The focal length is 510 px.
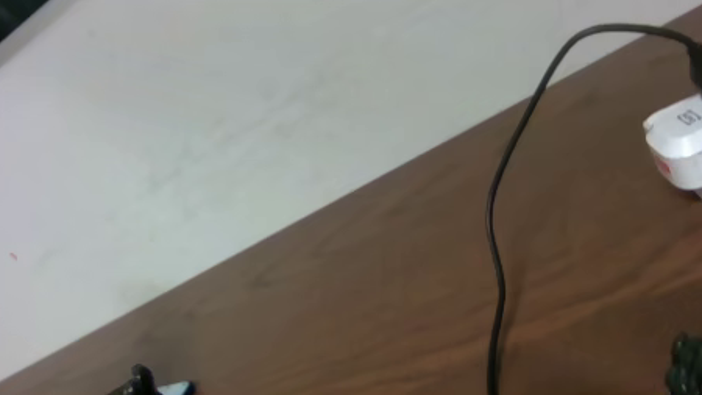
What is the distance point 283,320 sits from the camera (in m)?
0.499

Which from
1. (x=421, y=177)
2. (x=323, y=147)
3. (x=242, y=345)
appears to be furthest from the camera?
(x=323, y=147)

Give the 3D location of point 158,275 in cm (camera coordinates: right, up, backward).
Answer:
(-28.2, -11.6, -77.2)

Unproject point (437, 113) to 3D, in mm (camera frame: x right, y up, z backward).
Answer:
(104, 99, -598)

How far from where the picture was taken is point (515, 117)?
21.39 inches

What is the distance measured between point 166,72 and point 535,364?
0.522 m

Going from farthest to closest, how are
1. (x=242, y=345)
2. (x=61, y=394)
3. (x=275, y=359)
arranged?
(x=61, y=394) → (x=242, y=345) → (x=275, y=359)

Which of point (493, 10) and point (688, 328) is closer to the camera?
point (688, 328)

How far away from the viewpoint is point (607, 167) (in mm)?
381

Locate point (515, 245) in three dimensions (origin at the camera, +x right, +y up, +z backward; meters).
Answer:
(0.126, -0.037, -0.376)

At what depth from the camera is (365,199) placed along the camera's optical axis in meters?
0.613

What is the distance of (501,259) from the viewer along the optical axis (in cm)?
37.2

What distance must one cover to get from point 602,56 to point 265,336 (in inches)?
18.18

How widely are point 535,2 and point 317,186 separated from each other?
336 mm

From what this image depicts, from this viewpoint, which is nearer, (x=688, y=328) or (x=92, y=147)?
(x=688, y=328)

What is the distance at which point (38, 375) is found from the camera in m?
0.830

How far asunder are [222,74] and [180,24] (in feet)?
0.218

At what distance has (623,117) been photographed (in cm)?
42.4

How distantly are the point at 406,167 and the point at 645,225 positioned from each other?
13.08 inches

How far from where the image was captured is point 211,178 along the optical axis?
679mm

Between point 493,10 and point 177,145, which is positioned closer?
point 493,10

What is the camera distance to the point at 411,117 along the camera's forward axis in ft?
1.987

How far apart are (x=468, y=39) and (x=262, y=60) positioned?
0.764 feet
